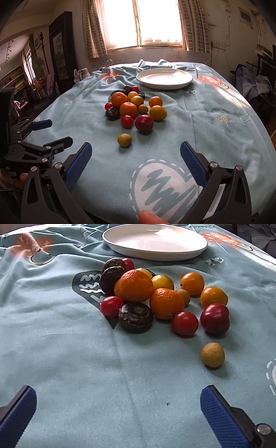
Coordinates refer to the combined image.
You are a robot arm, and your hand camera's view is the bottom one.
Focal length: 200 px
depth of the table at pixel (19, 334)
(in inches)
Close to 9.3 inches.
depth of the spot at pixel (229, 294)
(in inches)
Close to 11.8 inches.
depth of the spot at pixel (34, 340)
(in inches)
Close to 9.1 inches.
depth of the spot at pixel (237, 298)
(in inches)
Close to 11.5 inches.
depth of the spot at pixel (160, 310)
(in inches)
Close to 9.7 inches.
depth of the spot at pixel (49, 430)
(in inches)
Close to 5.7 inches.
